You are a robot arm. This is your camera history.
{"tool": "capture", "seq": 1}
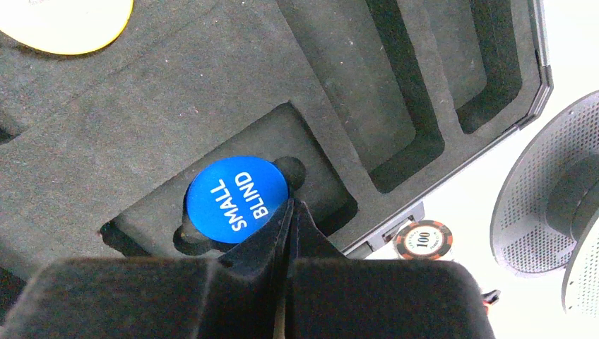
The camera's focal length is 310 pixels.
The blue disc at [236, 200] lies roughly 1.1 inches from the fingertips.
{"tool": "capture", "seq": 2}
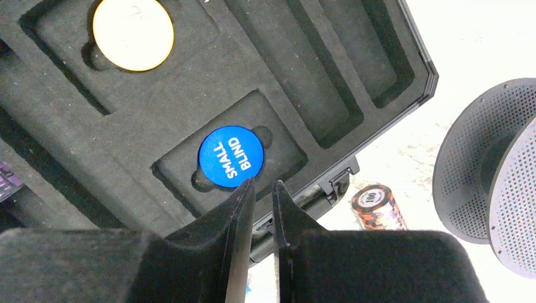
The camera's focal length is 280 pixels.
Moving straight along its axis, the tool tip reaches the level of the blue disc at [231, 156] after 1.8 inches.
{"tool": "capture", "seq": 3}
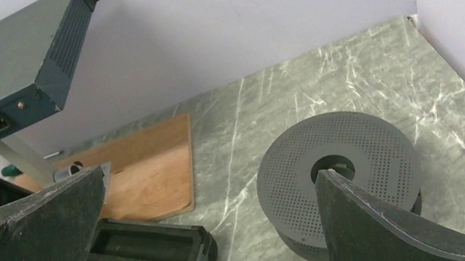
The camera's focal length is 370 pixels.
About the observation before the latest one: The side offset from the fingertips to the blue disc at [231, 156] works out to 1.0 inches to the left.
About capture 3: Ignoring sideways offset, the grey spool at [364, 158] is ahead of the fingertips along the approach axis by 7.3 inches.
